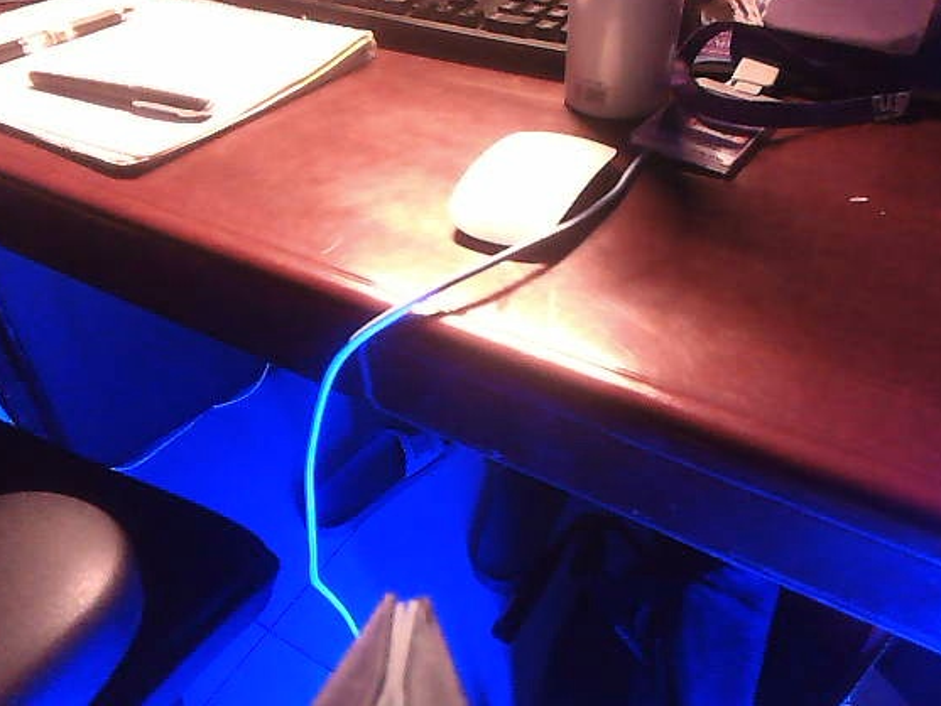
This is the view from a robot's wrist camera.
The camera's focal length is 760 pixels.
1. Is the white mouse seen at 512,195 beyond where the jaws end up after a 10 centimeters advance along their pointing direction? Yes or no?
Yes.
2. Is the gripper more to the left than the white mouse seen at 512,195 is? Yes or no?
Yes.
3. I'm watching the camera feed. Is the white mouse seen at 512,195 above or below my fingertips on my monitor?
Above.
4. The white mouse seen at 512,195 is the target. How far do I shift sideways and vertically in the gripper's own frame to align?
2.2 centimeters right; 5.3 centimeters down.
